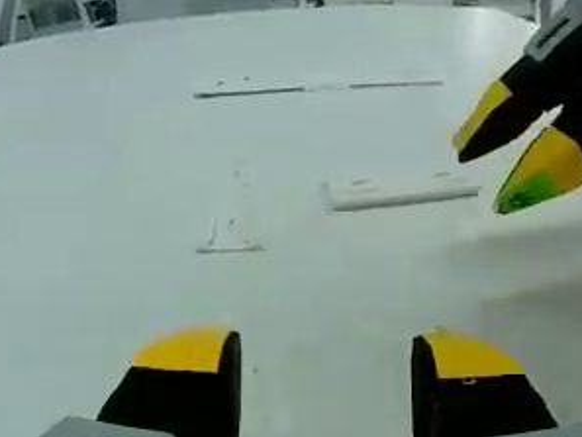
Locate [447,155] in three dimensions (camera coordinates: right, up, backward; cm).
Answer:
(12.9, 4.9, -32.2)

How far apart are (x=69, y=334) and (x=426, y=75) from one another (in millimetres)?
481

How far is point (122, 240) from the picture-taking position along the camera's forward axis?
0.256 meters

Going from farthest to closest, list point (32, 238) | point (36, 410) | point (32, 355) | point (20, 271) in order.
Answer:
point (32, 238), point (20, 271), point (32, 355), point (36, 410)

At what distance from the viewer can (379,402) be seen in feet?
0.534

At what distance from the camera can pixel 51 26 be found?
2.002 m

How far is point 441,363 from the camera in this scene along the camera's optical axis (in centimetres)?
8.9

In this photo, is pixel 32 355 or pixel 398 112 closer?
pixel 32 355

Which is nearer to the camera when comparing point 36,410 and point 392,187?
point 36,410

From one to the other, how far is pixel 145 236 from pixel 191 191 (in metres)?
0.056

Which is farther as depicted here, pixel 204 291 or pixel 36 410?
pixel 204 291

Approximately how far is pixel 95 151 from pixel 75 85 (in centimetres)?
26.2

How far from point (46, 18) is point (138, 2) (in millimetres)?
1447

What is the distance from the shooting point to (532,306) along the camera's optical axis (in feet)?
0.628

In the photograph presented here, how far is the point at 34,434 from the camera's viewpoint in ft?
0.472

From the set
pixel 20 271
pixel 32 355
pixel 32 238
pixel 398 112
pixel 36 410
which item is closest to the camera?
pixel 36 410

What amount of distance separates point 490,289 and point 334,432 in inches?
4.52

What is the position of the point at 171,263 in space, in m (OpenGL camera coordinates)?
(-0.070, -0.028, -0.239)

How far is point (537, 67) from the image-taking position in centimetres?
17.8

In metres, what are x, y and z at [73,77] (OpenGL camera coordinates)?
(-0.354, 0.209, -0.573)

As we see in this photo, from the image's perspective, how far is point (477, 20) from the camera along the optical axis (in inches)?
31.89

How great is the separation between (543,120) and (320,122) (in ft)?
0.778

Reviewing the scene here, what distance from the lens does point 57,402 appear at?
16.0cm
